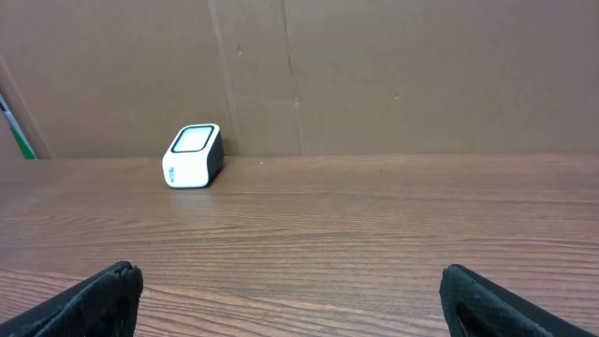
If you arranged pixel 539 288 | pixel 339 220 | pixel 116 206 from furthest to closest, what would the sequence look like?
pixel 116 206
pixel 339 220
pixel 539 288

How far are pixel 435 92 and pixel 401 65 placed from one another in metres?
0.077

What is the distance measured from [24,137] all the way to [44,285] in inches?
29.05

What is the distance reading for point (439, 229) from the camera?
1.265 feet

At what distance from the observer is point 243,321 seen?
29.8cm

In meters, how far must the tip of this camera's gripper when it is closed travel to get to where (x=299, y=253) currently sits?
0.290

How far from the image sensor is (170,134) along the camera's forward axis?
728 millimetres

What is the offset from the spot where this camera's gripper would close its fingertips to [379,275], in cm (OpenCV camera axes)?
(9.0, 8.3, 23.4)

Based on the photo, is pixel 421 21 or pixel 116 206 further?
pixel 116 206

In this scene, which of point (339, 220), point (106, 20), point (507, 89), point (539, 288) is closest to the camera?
point (539, 288)

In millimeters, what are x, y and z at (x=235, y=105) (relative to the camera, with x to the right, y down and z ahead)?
(-131, -132, 649)

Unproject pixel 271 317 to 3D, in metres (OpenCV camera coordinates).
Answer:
(-0.024, 0.148, 0.297)

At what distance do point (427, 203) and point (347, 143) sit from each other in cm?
22.6

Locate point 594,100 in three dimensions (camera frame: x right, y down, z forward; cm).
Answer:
(48.3, -10.8, 48.9)

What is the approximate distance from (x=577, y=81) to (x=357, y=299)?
0.506 metres

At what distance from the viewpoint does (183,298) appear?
1.091ft

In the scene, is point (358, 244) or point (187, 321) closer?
point (187, 321)

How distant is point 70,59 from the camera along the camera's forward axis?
71.6 cm

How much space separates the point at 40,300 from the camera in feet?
1.166

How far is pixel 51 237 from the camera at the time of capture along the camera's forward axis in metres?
0.475

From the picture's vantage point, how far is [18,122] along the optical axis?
864 mm

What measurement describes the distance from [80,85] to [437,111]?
0.819 m

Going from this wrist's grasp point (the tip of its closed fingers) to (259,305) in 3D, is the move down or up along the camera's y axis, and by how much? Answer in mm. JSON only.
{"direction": "down", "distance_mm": 108}

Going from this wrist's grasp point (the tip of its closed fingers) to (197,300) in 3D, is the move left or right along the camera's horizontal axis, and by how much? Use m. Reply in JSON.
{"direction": "left", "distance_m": 0.107}

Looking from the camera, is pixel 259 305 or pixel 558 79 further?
pixel 558 79

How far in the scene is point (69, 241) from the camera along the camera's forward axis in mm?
459

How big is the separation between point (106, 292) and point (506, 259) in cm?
37.8
